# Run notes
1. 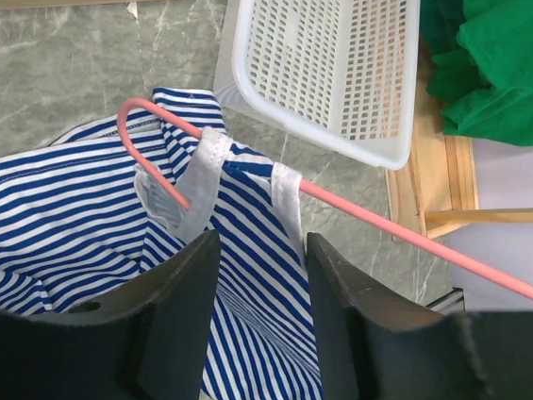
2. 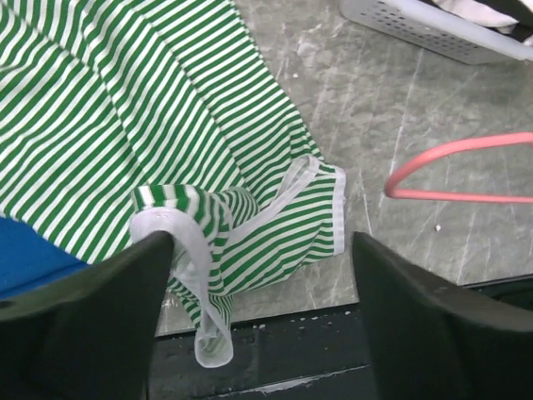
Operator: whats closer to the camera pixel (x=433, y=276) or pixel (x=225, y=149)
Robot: pixel (x=433, y=276)
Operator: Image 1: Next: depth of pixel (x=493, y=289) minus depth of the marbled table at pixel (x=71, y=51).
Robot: approximately 40.2 centimeters
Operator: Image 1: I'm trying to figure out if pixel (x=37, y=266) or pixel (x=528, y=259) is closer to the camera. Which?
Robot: pixel (x=37, y=266)
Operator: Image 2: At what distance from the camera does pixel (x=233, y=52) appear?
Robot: approximately 37.5 centimeters
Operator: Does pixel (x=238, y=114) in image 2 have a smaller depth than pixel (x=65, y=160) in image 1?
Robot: no
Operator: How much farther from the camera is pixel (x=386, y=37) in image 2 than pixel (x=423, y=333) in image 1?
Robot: 39.4 centimeters
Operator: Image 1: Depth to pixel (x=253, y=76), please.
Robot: approximately 43.2 centimeters
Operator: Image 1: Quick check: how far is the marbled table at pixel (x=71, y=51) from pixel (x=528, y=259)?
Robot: approximately 77.5 centimeters
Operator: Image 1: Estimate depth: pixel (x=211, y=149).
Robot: approximately 14.5 centimeters
